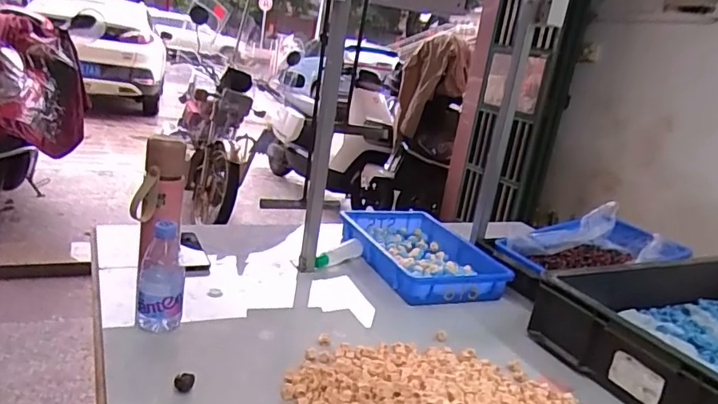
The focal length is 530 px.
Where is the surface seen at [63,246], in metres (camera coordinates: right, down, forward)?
(-1.397, 0.208, 2.458)

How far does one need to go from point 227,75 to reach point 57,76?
783 mm

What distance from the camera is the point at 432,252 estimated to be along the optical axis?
1.182 metres

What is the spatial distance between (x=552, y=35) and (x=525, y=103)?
387mm

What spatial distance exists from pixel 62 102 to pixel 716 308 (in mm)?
2644

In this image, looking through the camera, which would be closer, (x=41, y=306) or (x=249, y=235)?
(x=249, y=235)

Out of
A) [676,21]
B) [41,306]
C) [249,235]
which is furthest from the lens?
[676,21]

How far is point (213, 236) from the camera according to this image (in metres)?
1.107

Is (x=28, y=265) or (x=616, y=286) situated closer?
(x=616, y=286)

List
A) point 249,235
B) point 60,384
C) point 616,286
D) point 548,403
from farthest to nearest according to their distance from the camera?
point 60,384, point 249,235, point 616,286, point 548,403

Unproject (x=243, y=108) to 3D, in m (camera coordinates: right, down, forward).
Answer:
(-0.566, -0.458, 2.564)

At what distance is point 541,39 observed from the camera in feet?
7.543

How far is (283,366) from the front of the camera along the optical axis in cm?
72.5

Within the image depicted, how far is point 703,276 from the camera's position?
1131mm

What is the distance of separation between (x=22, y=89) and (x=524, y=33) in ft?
6.955

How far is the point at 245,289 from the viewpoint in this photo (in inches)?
41.58

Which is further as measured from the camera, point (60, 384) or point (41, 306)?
point (41, 306)

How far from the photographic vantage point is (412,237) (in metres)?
1.230

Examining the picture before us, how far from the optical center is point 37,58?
2.375 meters

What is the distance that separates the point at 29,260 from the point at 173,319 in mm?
1796

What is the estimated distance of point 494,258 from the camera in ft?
3.739

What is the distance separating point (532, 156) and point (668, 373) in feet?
6.580

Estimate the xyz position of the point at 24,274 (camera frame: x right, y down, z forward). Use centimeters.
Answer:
(-137.1, 29.8, 212.7)
